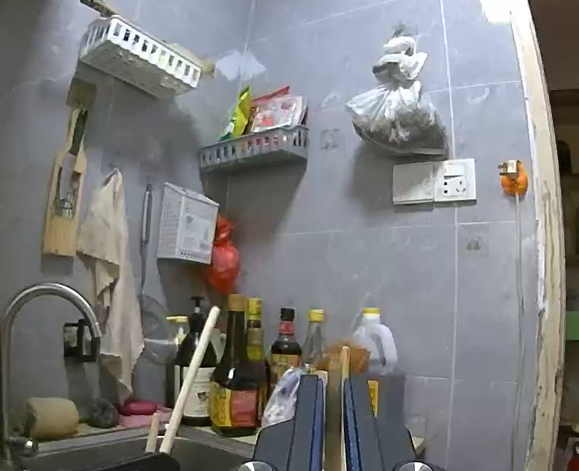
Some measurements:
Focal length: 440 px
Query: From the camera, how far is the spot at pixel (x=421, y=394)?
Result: 75 cm
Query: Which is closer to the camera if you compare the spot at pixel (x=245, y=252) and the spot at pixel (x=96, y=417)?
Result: the spot at pixel (x=96, y=417)
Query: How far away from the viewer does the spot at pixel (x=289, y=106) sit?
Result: 97 cm
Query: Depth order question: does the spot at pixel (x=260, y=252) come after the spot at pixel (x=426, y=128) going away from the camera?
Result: yes
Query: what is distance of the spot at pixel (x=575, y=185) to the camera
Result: 173 cm
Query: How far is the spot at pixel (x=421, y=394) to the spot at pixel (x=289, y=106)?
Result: 67 cm
